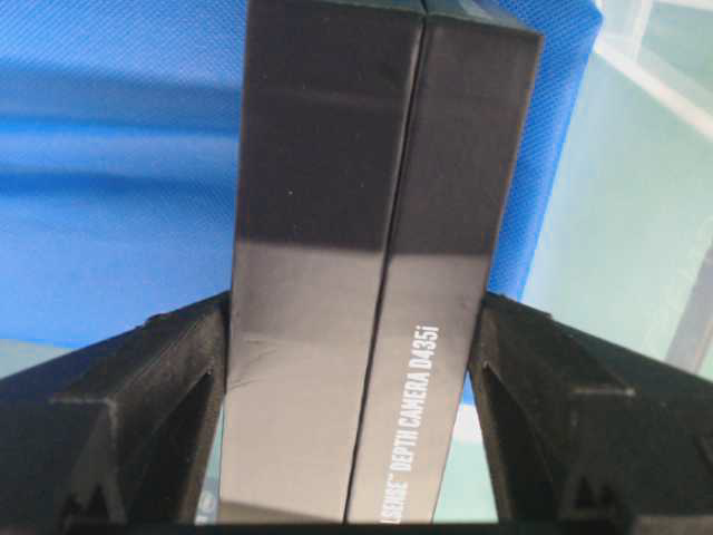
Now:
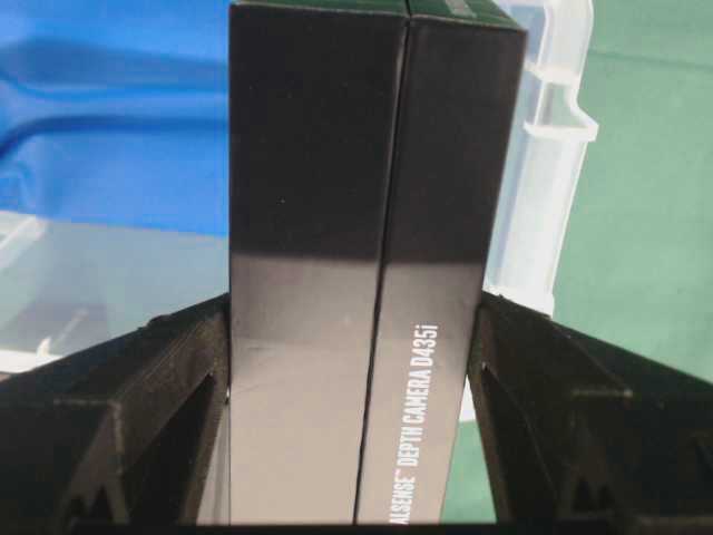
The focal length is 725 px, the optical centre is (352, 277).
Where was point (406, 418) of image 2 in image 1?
moved
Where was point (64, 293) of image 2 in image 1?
out of view
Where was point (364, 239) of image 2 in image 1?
moved
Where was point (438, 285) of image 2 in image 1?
moved
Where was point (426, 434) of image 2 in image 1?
moved
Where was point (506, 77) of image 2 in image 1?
moved
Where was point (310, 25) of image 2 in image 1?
moved
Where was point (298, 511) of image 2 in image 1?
out of view
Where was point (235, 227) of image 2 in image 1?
moved
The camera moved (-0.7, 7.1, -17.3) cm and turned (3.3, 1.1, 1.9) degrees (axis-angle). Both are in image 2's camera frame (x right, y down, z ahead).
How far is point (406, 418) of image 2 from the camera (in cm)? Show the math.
Same point in image 1: it moved, so can't triangulate
Depth ≈ 15.0 cm
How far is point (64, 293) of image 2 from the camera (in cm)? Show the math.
Same point in image 1: out of view, so can't triangulate
Depth ≈ 44.9 cm
